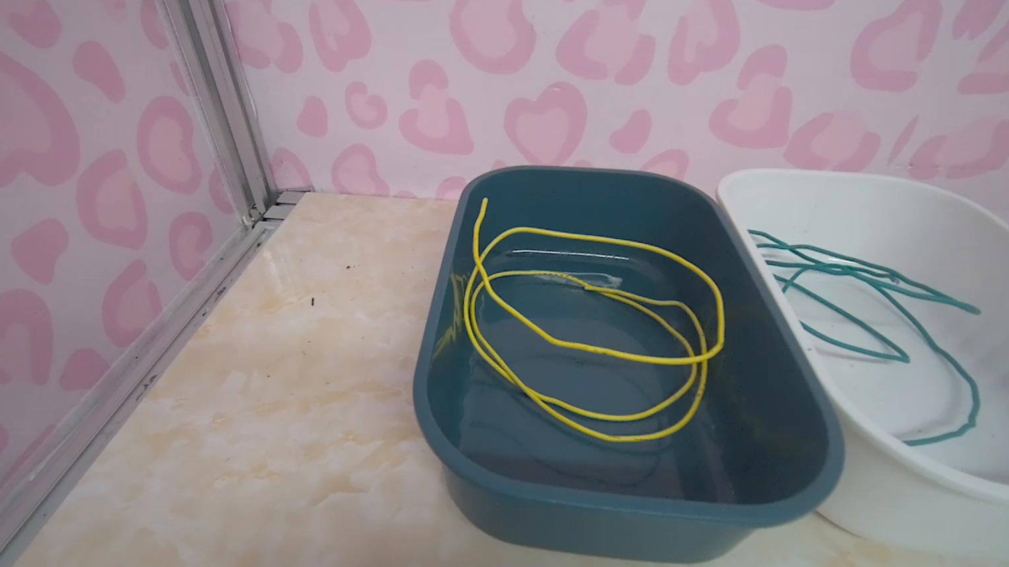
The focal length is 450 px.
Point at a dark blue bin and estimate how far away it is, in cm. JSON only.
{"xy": [516, 485], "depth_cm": 15.0}
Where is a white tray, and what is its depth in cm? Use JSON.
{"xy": [985, 504], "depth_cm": 15.5}
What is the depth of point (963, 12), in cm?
32.9
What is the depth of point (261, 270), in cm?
34.6
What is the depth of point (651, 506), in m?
0.14
